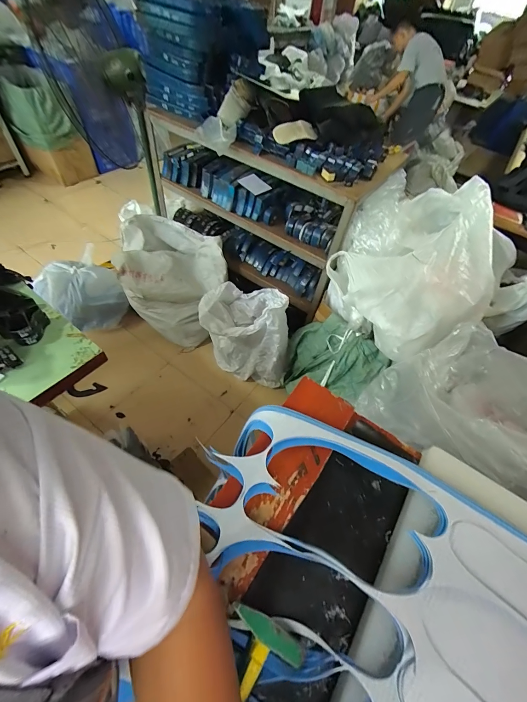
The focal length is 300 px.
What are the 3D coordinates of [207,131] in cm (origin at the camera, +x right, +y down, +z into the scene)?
(-22.2, -87.3, 117.3)

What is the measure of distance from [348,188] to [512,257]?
2.125 ft

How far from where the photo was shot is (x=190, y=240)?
156.3 centimetres

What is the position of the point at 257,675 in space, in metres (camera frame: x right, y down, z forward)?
(-0.007, 0.352, 0.320)

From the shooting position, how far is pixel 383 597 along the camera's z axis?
1.110 ft

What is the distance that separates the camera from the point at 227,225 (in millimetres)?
1659

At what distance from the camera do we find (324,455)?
48.1 cm

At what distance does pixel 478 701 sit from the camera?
1.012 feet

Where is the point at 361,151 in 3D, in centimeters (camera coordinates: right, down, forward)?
(38.8, -79.2, 117.1)

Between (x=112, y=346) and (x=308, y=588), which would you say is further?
(x=112, y=346)

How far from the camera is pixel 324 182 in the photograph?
3.677 ft

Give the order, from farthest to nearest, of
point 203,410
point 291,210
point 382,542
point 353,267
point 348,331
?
1. point 203,410
2. point 291,210
3. point 348,331
4. point 353,267
5. point 382,542

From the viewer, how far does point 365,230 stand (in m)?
1.127

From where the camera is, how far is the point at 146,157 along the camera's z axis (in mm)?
1764

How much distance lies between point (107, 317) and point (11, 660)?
5.538 ft

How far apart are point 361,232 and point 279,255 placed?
0.541 metres

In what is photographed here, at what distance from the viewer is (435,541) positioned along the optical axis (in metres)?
0.391

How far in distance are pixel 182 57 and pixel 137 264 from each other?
84.3cm

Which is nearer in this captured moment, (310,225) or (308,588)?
(308,588)

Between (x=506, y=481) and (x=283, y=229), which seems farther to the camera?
(x=283, y=229)

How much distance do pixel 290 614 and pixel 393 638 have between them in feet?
0.398

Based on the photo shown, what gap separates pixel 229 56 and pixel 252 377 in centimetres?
140.7

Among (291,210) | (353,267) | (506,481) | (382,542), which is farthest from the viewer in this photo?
(291,210)
